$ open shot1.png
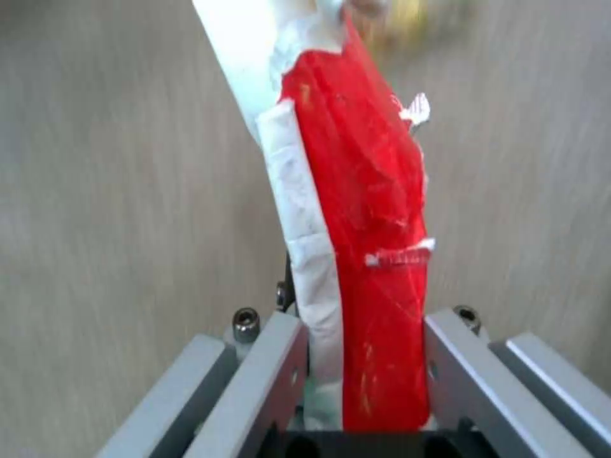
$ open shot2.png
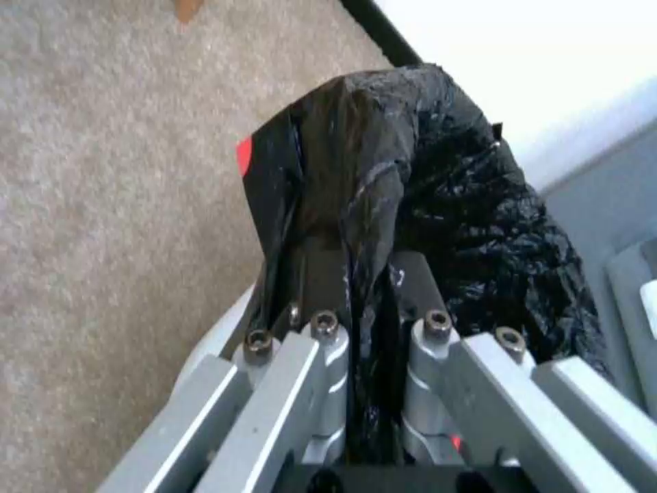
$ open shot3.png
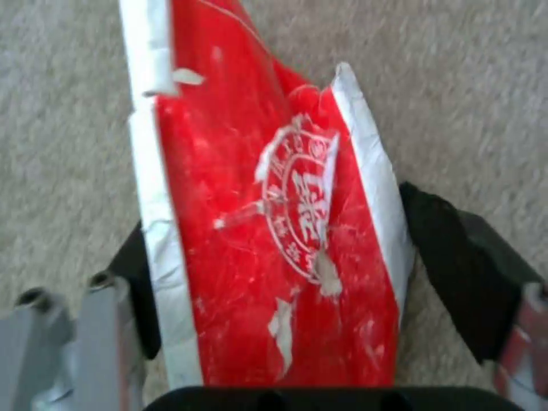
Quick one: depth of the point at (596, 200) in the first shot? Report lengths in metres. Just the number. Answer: 0.27
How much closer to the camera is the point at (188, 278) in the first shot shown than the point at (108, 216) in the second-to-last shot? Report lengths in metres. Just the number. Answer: 0.09
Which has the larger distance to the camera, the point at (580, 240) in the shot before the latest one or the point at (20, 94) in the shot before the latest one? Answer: point at (580, 240) in the shot before the latest one
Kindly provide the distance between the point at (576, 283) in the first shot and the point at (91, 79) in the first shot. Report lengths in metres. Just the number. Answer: 0.45
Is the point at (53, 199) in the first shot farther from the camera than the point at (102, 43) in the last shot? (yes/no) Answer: Yes
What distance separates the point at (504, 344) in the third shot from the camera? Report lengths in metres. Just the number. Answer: 0.08
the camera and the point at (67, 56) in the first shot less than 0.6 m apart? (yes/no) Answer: Yes
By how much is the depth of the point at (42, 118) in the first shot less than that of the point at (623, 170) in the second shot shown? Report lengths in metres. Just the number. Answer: 0.45
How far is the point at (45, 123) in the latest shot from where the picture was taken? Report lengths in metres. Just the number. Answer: 0.14
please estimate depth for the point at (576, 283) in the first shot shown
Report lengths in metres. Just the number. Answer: 0.25
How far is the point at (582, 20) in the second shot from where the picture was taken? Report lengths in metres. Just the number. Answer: 0.63
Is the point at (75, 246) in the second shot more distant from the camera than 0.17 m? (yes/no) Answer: Yes
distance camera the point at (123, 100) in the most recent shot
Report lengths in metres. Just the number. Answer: 0.14
